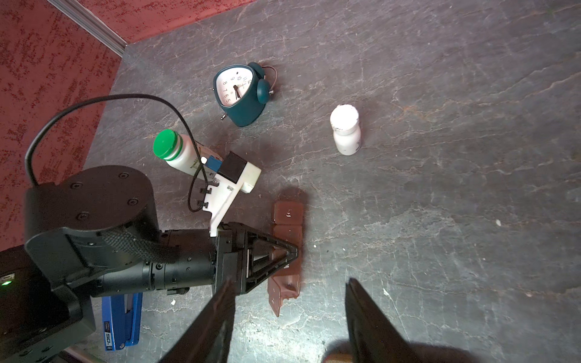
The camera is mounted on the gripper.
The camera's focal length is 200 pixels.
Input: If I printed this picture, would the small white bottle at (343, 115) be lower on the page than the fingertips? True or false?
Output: False.
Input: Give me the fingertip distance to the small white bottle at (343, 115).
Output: 19.4cm.
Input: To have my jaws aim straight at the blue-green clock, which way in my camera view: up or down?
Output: Up.
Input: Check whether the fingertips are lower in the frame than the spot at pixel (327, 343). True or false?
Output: False.
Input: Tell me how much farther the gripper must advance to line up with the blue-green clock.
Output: 30.0cm.
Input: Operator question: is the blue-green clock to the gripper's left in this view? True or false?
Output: True.
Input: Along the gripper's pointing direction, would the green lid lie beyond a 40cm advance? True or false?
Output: False.
